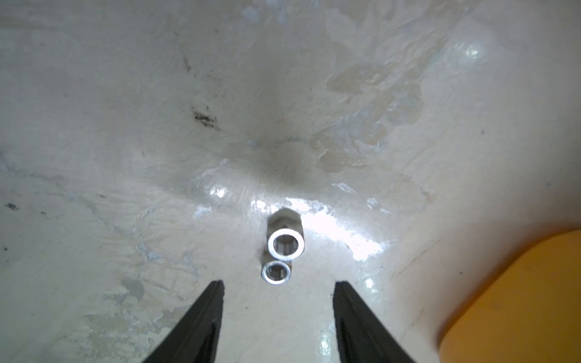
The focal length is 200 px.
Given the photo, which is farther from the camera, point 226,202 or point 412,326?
point 412,326

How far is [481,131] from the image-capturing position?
103 mm

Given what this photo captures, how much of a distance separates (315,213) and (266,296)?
7.0 centimetres

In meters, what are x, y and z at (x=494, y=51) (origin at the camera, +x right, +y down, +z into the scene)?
(0.096, -0.052, 0.091)

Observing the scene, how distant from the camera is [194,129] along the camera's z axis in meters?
0.103

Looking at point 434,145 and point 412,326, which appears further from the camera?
point 412,326

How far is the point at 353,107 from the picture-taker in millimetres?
99

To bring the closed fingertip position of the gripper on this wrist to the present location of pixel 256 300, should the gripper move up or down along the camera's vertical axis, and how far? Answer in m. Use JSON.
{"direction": "down", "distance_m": 0.032}

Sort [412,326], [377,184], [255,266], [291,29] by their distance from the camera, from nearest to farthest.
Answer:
[291,29] < [377,184] < [255,266] < [412,326]

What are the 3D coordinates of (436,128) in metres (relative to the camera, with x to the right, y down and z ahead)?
(0.079, -0.023, 0.103)

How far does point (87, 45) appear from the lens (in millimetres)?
90

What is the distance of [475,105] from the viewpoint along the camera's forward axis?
99mm

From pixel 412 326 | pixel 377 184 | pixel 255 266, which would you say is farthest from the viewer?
pixel 412 326

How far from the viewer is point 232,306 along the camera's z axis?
0.147 meters

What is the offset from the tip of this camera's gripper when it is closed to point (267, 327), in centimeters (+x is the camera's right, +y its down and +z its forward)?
(-1.0, 5.8, 5.9)

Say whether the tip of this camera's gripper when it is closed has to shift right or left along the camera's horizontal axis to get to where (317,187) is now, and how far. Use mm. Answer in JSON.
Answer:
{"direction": "right", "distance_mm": 20}

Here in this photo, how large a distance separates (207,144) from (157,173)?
0.109 ft

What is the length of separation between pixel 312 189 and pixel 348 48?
6.6cm

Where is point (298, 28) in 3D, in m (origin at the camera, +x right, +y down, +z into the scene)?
(0.008, -0.060, 0.088)

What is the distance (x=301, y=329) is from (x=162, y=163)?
0.485ft

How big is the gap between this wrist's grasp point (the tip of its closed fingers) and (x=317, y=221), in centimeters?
4.2

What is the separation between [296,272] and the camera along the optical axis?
13.6 cm

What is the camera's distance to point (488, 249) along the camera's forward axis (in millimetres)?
129

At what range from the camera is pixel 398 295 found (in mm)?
143

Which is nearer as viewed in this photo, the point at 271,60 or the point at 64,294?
the point at 271,60

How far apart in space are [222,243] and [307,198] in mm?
59

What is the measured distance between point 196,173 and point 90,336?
0.540 ft
